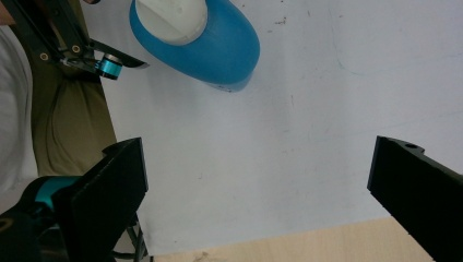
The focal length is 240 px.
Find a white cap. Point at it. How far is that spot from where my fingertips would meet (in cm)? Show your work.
Where the fingertips would meet: pixel (249, 144), depth ≈ 11.2 cm
White cap: pixel (173, 19), depth ≈ 10.8 cm
Ahead = object depth − fingertip depth = 10.8 − 11.2 = -0.4 cm
Right of the fingertips ≈ -3.5 cm
Down from the fingertips ≈ -5.7 cm
Total distance = √(ahead² + right² + down²) = √((-0.4)² + (-3.5)² + (-5.7)²) = 6.7 cm
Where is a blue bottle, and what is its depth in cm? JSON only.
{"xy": [213, 51], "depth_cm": 13.5}
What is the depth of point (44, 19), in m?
0.172
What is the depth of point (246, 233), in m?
0.327
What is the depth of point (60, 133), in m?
0.432
